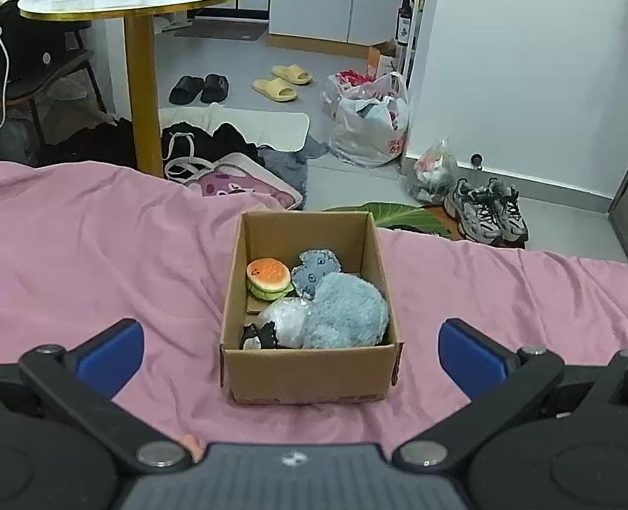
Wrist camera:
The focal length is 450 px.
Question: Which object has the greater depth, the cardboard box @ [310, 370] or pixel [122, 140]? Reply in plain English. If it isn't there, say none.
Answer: Pixel [122, 140], it's more distant.

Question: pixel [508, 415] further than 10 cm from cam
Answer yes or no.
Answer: No

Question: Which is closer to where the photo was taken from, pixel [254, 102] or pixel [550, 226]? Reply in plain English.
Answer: pixel [550, 226]

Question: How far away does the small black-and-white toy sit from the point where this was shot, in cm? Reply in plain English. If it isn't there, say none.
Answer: About 44.4 cm from the camera.

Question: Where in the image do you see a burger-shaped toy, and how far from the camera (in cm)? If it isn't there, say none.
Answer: [269, 279], 52.1 cm

